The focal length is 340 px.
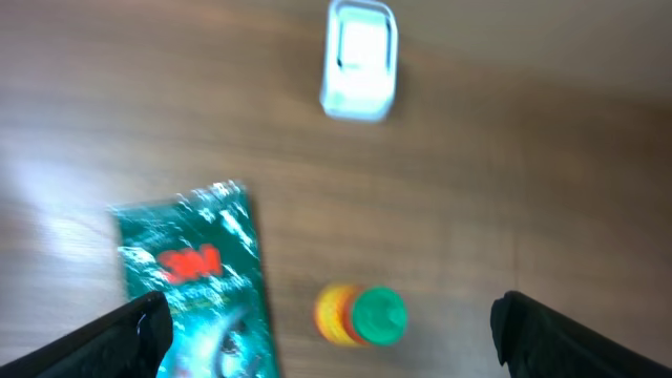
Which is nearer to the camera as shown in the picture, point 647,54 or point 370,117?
point 370,117

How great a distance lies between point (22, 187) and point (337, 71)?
37.7cm

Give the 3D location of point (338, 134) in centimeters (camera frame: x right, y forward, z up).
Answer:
(0.1, 47.1, 7.5)

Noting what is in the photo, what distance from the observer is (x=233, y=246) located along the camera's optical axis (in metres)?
0.379

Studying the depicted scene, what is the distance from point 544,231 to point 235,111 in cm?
46.5

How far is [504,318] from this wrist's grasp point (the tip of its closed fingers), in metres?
0.049

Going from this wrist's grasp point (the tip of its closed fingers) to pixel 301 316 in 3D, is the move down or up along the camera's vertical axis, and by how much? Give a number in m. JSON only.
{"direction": "down", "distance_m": 0.108}

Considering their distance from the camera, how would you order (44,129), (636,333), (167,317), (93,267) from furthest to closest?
1. (636,333)
2. (44,129)
3. (93,267)
4. (167,317)

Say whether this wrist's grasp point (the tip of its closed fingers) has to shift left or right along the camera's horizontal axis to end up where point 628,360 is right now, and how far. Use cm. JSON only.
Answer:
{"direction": "right", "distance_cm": 5.2}

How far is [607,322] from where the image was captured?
46.0cm

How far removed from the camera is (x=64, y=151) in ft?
1.272

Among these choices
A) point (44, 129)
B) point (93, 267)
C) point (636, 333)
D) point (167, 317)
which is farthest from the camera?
point (636, 333)

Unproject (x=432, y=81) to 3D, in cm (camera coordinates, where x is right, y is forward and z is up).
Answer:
(15.0, 54.1, 17.2)

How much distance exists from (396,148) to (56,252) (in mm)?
418

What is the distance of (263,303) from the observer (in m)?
0.367

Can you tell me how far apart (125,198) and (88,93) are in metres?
0.149

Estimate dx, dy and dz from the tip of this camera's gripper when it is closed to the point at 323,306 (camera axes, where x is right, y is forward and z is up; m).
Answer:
(-0.012, 0.238, -0.080)

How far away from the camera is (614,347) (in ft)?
0.210

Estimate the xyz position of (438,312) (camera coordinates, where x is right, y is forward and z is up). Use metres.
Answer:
(0.123, 0.415, -0.150)

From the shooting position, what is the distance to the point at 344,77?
430mm

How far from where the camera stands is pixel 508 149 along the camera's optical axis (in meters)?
0.528

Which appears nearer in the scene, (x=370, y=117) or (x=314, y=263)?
(x=314, y=263)

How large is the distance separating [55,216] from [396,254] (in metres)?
0.387

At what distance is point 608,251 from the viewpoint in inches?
19.74

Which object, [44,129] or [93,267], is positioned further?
[44,129]

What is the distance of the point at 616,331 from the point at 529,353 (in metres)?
0.524

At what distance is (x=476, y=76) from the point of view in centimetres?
56.6
